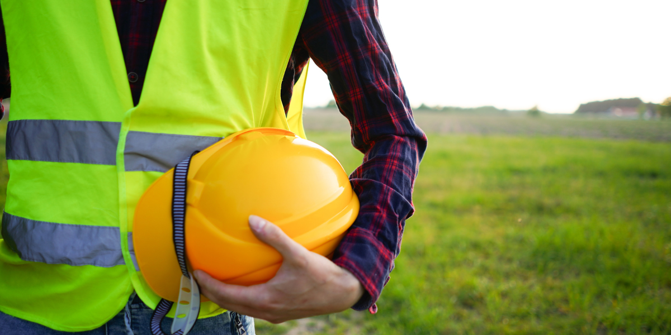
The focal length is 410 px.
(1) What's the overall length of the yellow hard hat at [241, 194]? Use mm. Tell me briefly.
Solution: Maybe 257 millimeters.
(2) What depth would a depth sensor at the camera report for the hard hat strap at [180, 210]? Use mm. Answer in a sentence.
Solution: That's 464 millimeters.
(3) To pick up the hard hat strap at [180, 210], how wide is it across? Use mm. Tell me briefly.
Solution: Looks like 15 millimeters.
